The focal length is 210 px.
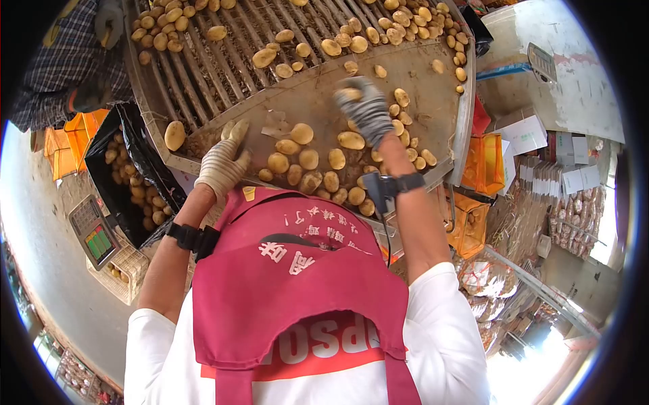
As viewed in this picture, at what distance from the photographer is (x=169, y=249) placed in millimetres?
245

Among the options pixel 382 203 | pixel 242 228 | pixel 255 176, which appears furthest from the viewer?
pixel 255 176

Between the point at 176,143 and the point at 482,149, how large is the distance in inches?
43.94

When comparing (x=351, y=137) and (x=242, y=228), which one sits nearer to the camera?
(x=242, y=228)

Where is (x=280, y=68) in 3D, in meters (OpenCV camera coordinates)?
(-0.071, -0.271, 0.356)

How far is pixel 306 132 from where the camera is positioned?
408 mm

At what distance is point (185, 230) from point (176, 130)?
0.634 ft

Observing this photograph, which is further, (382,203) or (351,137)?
(351,137)

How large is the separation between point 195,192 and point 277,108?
24.1 centimetres

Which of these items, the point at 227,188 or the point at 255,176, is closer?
the point at 227,188

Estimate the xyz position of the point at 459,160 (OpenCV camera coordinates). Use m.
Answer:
(0.435, -0.121, 0.506)

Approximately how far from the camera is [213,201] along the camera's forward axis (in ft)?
1.032

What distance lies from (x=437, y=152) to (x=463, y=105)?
194 millimetres

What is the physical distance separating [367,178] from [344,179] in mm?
167

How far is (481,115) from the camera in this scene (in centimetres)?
71.3

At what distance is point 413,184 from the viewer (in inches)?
12.00

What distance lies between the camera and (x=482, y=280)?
1005mm

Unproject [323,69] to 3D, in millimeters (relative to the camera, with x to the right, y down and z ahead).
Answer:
(18, -294, 398)

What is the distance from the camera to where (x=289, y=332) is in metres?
0.157

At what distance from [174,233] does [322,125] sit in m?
0.369

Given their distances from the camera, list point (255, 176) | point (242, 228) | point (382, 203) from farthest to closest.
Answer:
point (255, 176) → point (382, 203) → point (242, 228)

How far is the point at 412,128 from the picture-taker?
494 millimetres

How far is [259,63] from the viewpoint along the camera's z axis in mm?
350
